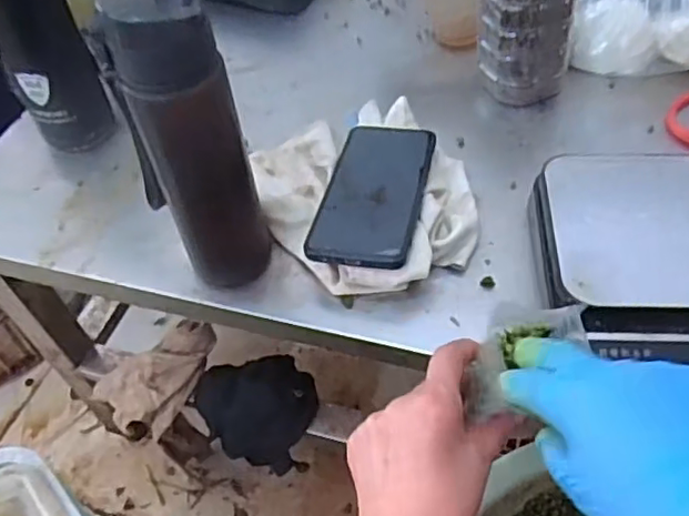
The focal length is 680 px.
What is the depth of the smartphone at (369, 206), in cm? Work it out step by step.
Edge pixels: (393, 127), (350, 266)
True size across the line of sight ≈ 11.8 cm
Size in the image = √((393 - 350)² + (266 - 127)²) = 145 px
Distance = focal length × true size / size in the image = 680 × 11.8 / 145 = 55.3 cm
